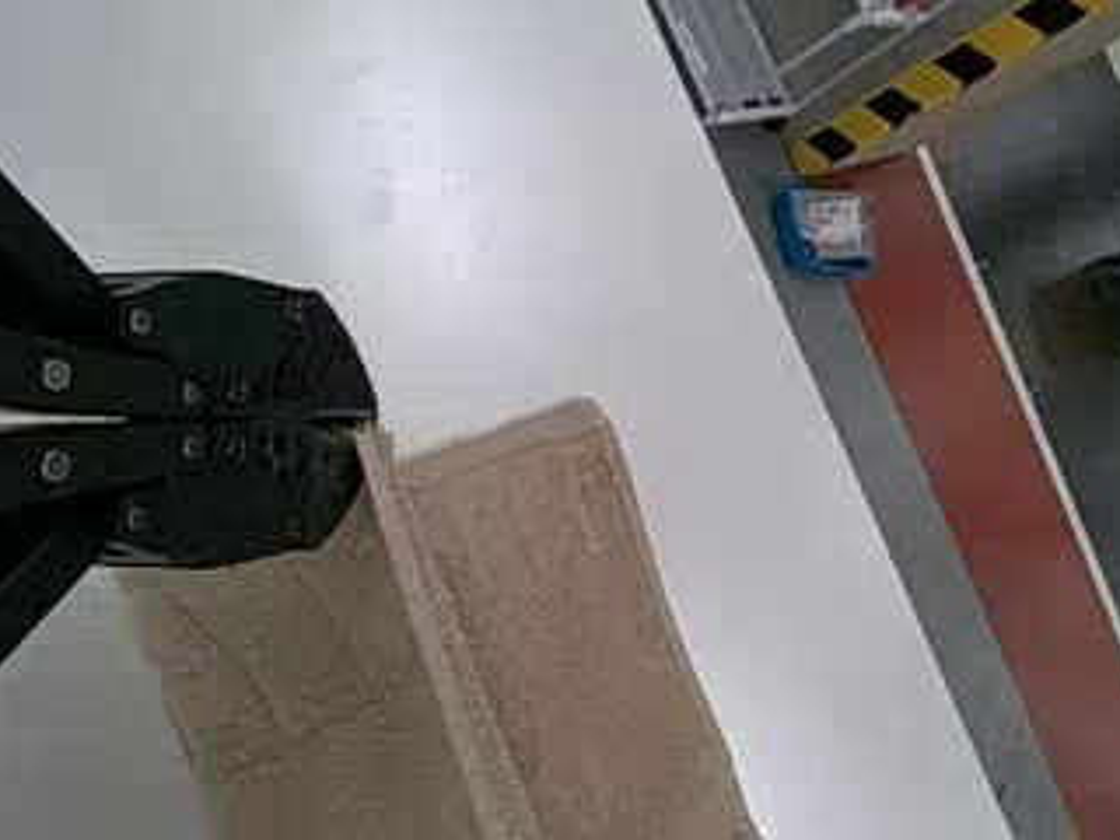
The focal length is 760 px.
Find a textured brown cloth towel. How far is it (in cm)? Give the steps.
Pixel: (544, 715)
Edges: (198, 767), (662, 599)
Span in pixels = √((662 - 198)² + (767 - 599)²) = 493 px
Physical span ≈ 19.6 cm
Depth = focal length · physical span / span in pixels = 760 · 19.6 / 493 = 30.2 cm
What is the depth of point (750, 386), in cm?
44.5
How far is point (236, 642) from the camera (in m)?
0.25
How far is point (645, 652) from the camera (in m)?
0.34
